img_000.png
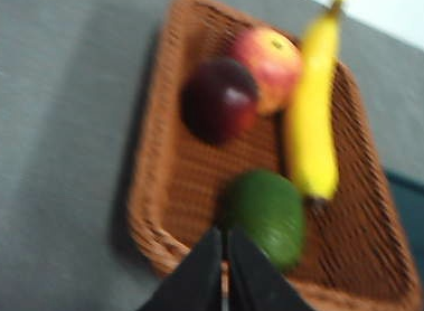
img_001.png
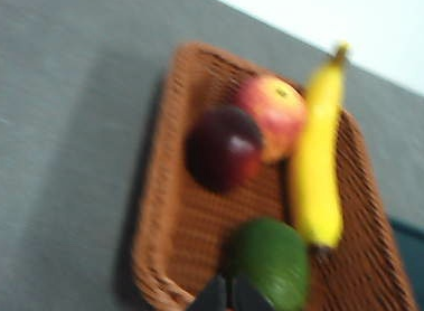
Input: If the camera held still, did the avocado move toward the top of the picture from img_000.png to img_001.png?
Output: no
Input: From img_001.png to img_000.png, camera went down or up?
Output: down
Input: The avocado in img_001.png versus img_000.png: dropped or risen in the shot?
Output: dropped
